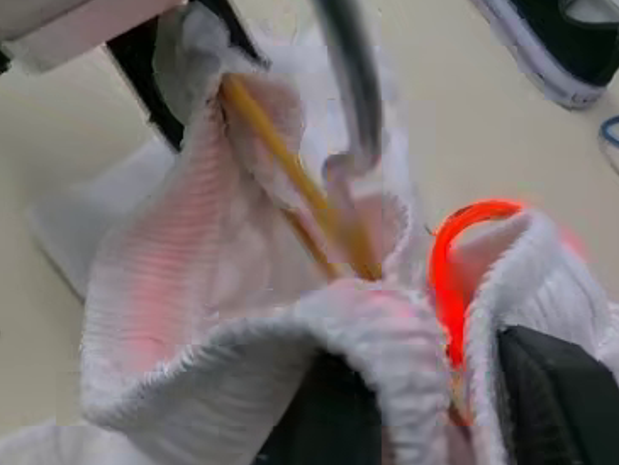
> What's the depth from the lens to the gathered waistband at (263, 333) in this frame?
Roughly 7.8 centimetres
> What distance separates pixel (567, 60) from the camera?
Roughly 53.0 centimetres
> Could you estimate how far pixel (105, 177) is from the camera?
Roughly 29.6 centimetres
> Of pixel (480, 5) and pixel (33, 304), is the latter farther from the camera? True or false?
False
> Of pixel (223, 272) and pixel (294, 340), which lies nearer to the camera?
Pixel (294, 340)
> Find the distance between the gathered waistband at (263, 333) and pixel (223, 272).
Roughly 7.1 centimetres
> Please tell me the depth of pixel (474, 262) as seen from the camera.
Roughly 10.9 centimetres
